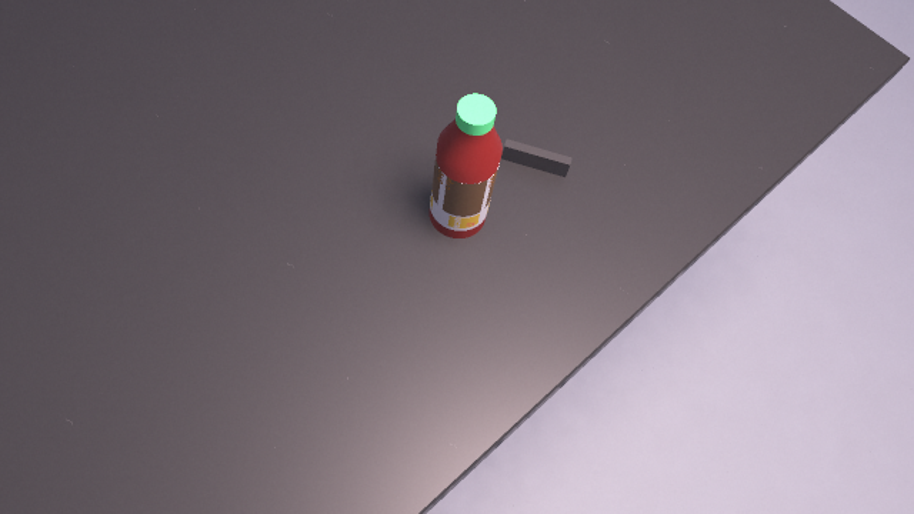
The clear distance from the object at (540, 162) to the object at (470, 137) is 0.051 m.
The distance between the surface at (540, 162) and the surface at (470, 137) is 0.164 m.
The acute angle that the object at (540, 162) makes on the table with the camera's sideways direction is 16°.
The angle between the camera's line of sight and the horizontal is 62°.
